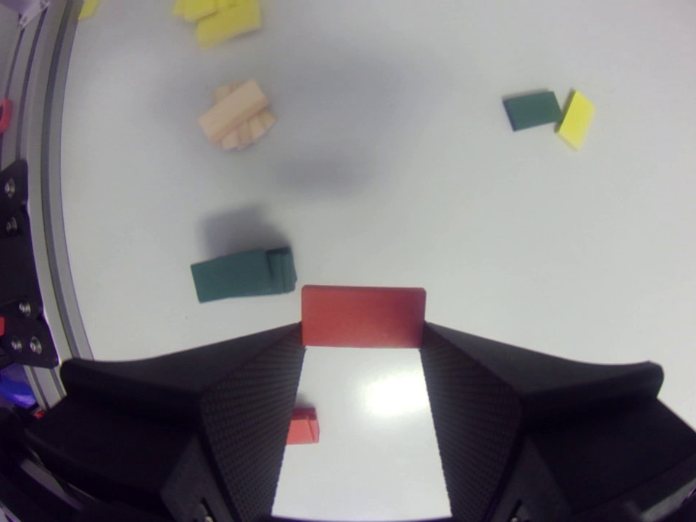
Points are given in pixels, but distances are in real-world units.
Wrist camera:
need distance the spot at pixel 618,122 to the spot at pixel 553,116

roughly 3.0 in

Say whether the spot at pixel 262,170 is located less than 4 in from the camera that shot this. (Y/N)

N.

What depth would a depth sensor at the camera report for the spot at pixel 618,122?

It's about 7.0 in away.

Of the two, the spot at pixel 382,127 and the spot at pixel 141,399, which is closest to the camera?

The closer one is the spot at pixel 141,399.

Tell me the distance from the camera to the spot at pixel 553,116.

The camera is 6.8 in from the spot at pixel 553,116.

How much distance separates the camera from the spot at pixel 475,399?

Close to 2.9 in.

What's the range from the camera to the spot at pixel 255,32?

6.9 in or so.

